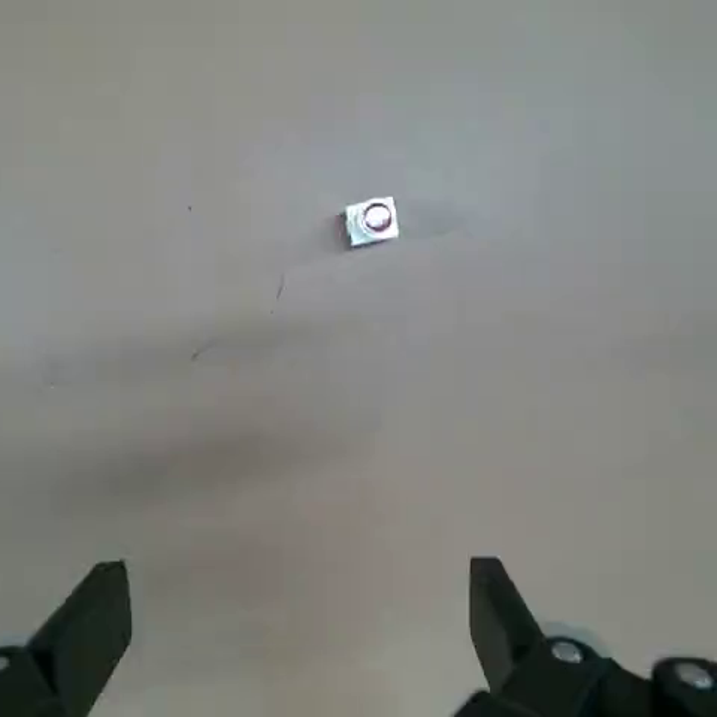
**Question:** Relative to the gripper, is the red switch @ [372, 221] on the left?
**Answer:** no

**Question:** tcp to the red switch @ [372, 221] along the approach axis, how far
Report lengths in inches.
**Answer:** 12.1 in

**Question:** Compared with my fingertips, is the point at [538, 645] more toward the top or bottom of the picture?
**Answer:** bottom

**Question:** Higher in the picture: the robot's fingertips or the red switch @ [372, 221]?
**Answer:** the red switch @ [372, 221]

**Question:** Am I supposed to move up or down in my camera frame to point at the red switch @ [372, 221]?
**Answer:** up

